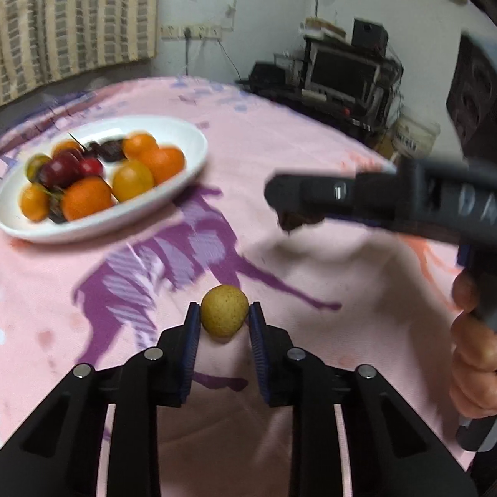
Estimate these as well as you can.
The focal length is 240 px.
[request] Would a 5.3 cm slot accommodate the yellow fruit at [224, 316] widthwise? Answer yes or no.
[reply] yes
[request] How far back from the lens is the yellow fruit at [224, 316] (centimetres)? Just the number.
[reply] 11.6
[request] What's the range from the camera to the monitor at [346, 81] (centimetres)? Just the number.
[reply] 95.9
